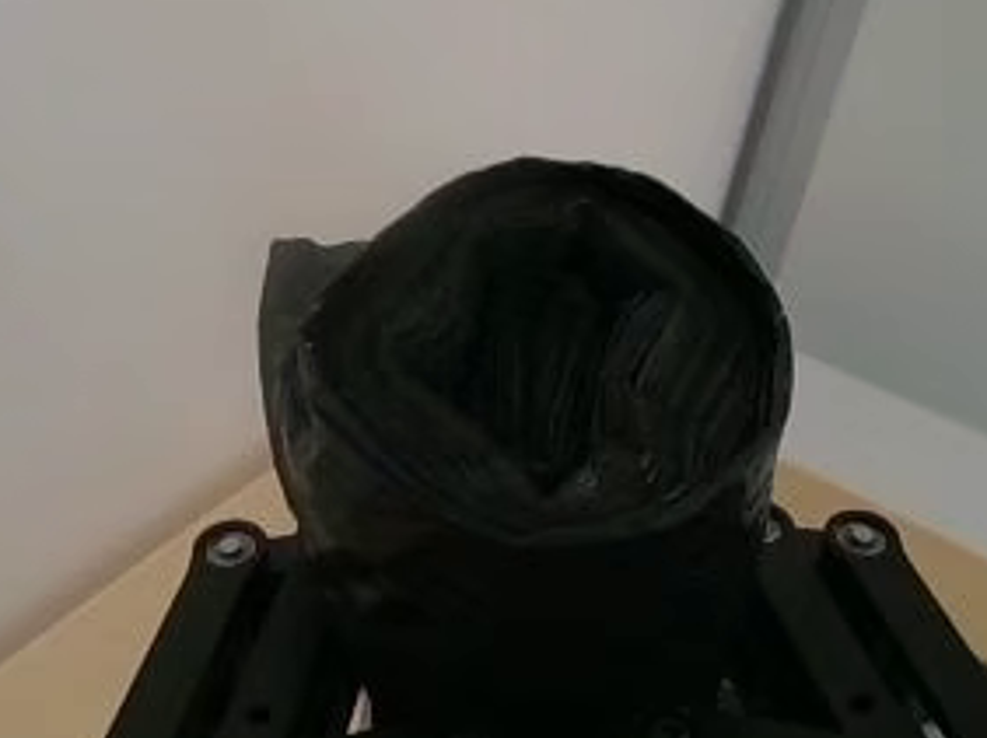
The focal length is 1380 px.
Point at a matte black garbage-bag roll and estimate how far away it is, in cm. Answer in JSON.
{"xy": [530, 389], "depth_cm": 13.7}
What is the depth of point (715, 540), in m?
0.129
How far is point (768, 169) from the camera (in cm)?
71.5
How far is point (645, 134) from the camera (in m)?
0.581
